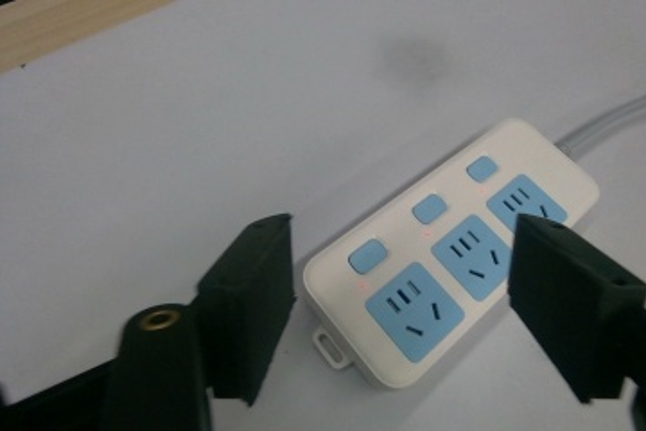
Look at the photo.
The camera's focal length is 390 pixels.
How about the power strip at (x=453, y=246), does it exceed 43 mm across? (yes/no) Yes
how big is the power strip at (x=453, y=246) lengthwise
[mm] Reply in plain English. 175 mm, roughly.
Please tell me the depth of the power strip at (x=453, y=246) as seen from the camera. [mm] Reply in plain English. Approximately 193 mm.
